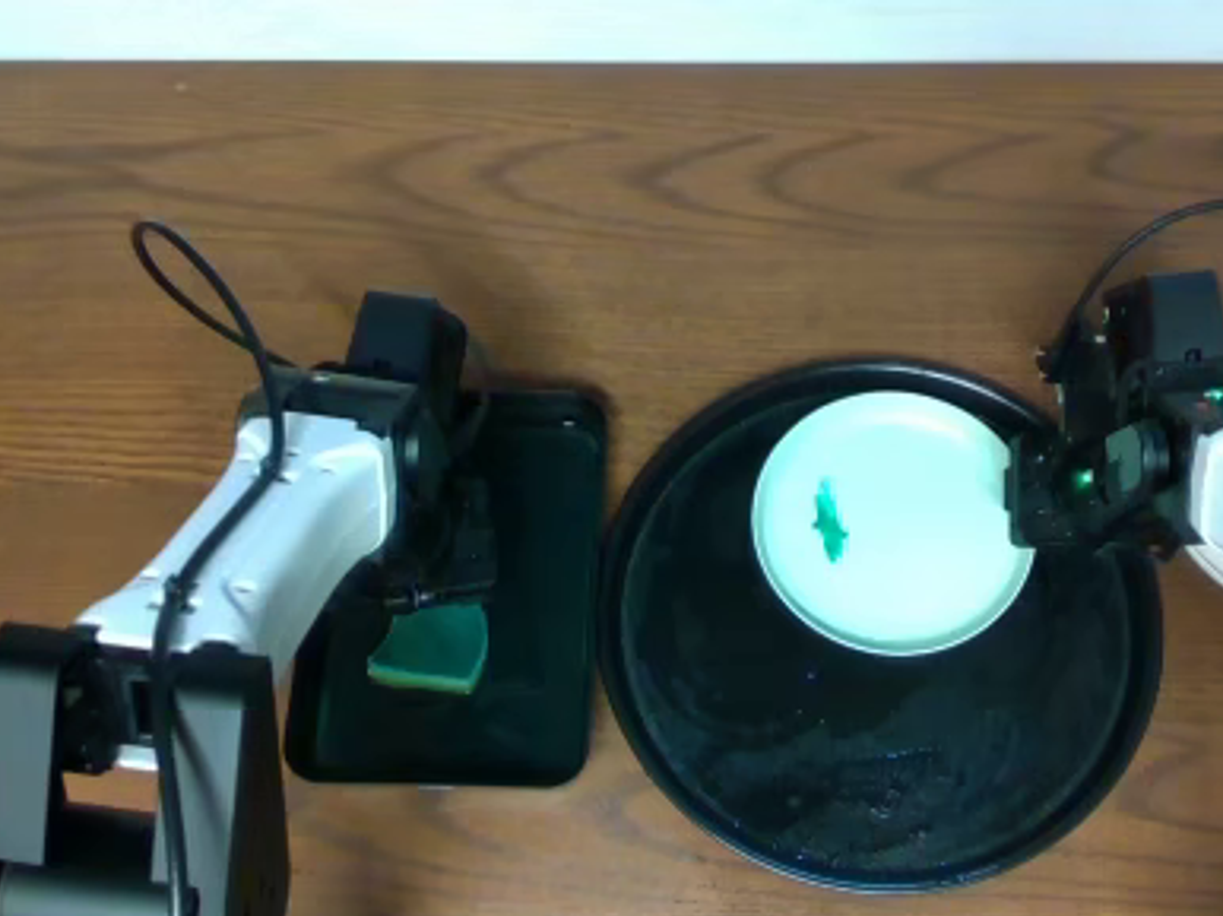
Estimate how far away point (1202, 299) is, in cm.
74.0
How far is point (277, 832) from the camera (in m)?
0.503
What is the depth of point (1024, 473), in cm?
84.8
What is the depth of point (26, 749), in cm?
46.3
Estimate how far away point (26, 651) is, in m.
0.467
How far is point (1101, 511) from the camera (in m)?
0.816
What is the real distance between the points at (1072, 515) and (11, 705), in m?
0.593
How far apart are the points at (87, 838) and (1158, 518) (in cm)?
55.9
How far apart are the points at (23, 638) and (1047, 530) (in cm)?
57.4
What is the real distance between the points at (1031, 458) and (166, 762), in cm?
55.3
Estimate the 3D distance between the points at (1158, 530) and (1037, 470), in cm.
8.4
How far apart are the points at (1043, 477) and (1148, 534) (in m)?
0.074
